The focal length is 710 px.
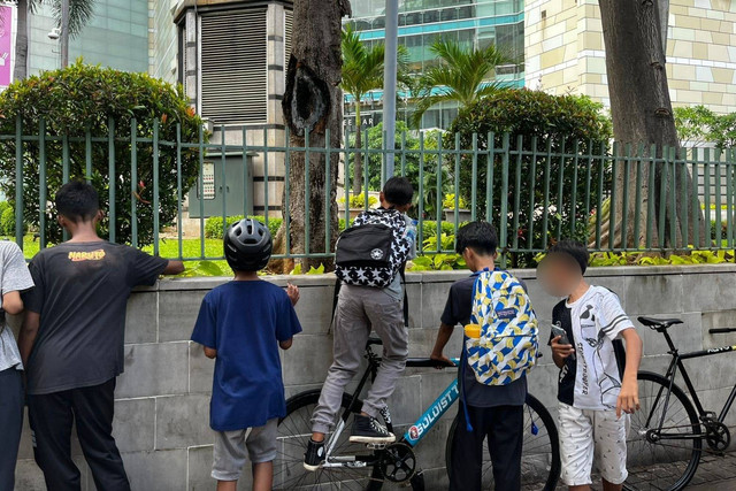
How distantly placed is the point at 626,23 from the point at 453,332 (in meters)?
4.33

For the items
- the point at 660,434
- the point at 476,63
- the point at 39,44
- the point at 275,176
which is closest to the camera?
the point at 660,434

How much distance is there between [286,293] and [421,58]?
46.7 meters

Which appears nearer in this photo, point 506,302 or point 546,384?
point 506,302

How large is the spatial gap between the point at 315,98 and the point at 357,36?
18.8m

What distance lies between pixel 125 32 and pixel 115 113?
255 ft

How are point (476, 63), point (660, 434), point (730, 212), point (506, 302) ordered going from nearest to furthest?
point (506, 302)
point (660, 434)
point (730, 212)
point (476, 63)

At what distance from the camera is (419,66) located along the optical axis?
4706 cm

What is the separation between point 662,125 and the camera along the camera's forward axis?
7.49 metres

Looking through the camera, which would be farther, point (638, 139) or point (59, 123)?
point (638, 139)

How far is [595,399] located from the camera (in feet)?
13.0

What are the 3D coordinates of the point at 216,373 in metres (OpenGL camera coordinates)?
(-0.80, -0.67, -3.75)

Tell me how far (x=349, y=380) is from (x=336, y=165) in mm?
2137

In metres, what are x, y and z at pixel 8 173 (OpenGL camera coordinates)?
(-2.27, 0.46, -4.48)

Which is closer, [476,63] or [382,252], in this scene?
[382,252]

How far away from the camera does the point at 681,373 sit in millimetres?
5602

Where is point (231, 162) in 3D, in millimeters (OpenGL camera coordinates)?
(-1315, 799, -6840)

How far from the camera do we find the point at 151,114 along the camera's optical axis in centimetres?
456

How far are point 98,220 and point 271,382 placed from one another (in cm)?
155

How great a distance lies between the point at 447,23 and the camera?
4912 centimetres

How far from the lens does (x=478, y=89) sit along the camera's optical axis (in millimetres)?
25422

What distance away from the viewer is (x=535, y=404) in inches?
190

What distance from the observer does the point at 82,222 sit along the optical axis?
3969mm
